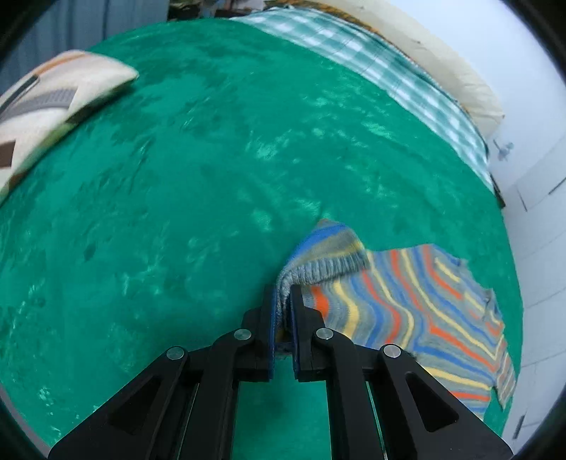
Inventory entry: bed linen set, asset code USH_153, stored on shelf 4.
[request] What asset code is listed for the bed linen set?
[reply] USH_153
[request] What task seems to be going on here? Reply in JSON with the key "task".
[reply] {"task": "handling or folding a piece of cloth on a bed-like surface"}
[request] What depth would a depth sensor at the camera report for point (433, 187), in cm? Number only.
[reply] 40.1
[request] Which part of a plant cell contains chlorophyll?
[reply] The chloroplasts
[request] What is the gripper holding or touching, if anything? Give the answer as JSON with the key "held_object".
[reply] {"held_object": "striped cloth"}
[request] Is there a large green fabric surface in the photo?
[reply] Yes, there is.
[request] Could you estimate how much farther the plaid sheet seen at (389, 71) is from the camera than point (292, 403), in cm? Number only.
[reply] 68.9
